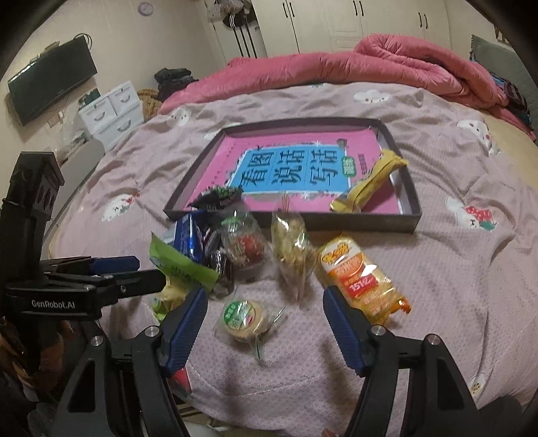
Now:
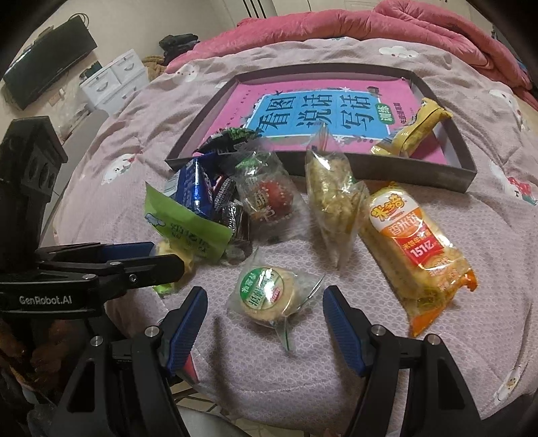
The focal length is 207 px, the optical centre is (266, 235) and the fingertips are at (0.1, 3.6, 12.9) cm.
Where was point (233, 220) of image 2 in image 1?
[219, 265]
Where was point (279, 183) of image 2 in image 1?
[253, 237]
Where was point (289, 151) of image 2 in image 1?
[262, 211]
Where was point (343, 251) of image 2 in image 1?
[300, 288]
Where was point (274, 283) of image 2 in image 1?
[248, 311]
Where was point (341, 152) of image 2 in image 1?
[299, 213]
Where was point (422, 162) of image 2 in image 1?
[367, 215]
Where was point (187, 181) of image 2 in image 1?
[183, 232]
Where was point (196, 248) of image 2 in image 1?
[191, 285]
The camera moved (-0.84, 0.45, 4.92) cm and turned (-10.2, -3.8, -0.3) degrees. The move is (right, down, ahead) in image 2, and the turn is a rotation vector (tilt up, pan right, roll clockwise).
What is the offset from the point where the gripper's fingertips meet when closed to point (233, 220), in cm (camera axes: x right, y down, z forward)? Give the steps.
Same point in image 1: (219, 265)
Lens distortion: small
Without the rotation = (219, 265) rotated by (10.2, 3.8, 0.3) degrees = (234, 228)
Disparity in y = 228 − 220 = 8 px, too small to triangulate
Depth by eye ≈ 15.4 cm
Right of the camera = (x − centre x) × depth ÷ focal length = (233 − 266) × 15.4 ÷ 207 = -2.5 cm
Down from the camera = (y − centre y) × depth ÷ focal length = (220 − 235) × 15.4 ÷ 207 = -1.1 cm
Offset = (right, down, depth) − fingertips = (-2.5, -1.1, 15.4) − (0.1, 3.6, 12.9) = (-2.6, -4.7, 2.5) cm
If I closed now, would that point be between the fingertips? no
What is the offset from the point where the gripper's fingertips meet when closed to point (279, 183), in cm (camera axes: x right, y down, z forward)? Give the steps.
Same point in image 1: (253, 237)
Lens distortion: too large to triangulate
Depth by eye ≈ 13.9 cm
Right of the camera = (x − centre x) × depth ÷ focal length = (279 − 266) × 13.9 ÷ 207 = 0.9 cm
Down from the camera = (y − centre y) × depth ÷ focal length = (183 − 235) × 13.9 ÷ 207 = -3.5 cm
Offset = (right, down, depth) − fingertips = (0.9, -3.5, 13.9) − (0.1, 3.6, 12.9) = (0.8, -7.1, 1.0) cm
If I closed now, would that point be between the fingertips? no
